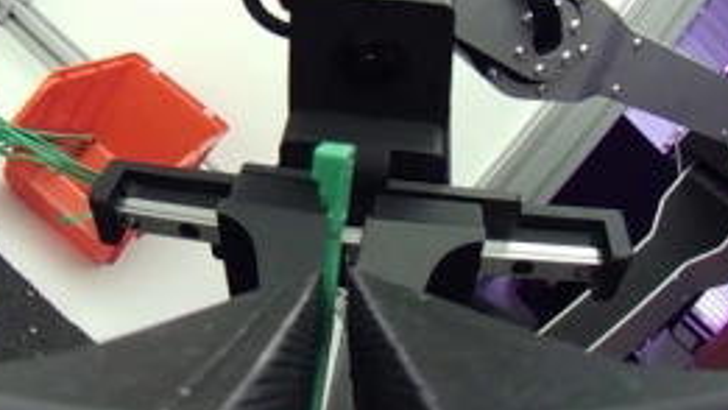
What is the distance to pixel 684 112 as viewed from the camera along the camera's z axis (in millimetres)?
366

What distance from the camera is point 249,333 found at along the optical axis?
0.070 meters

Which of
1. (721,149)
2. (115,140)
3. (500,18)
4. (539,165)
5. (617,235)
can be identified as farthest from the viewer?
(539,165)

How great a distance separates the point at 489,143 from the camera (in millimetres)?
782

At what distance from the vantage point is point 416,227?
15.9 centimetres

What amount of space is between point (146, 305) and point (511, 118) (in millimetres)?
484

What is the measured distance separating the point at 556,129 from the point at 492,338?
2.323ft

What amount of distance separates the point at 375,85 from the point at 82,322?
40.6 cm

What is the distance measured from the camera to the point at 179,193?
19.1cm

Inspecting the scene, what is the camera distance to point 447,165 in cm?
18.0

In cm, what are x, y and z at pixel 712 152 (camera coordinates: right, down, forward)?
(24.4, -3.0, 39.5)

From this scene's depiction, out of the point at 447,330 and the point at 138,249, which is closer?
the point at 447,330

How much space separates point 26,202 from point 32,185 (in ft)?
0.202

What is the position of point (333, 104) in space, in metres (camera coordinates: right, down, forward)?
(-0.009, -0.029, 0.179)

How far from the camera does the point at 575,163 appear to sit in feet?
2.436

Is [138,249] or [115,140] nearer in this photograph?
[138,249]

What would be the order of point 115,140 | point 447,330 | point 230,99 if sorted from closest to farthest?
point 447,330 < point 115,140 < point 230,99

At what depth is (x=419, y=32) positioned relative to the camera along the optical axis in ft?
0.516

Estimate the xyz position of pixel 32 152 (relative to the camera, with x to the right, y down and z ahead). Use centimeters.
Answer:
(-27.3, -3.7, 47.0)

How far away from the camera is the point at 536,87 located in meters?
0.305

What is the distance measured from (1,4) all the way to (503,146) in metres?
0.708
